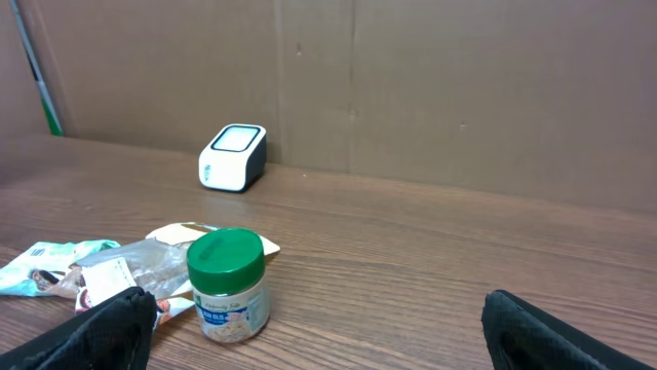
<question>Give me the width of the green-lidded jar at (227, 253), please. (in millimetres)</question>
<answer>60 mm</answer>
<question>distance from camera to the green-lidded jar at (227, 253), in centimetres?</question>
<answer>28.7 cm</answer>
